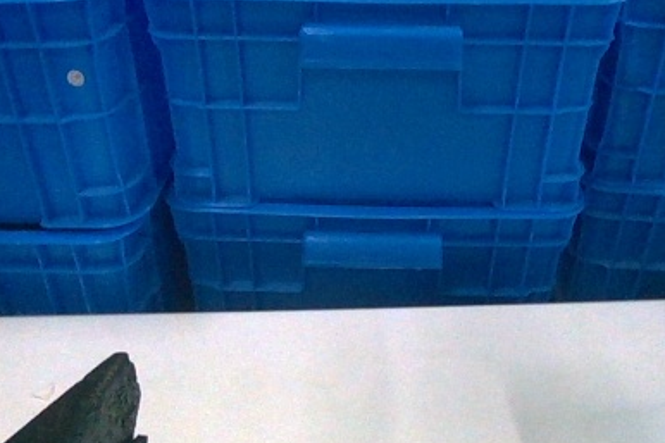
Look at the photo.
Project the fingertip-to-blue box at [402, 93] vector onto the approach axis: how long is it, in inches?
Approx. 14.5 inches
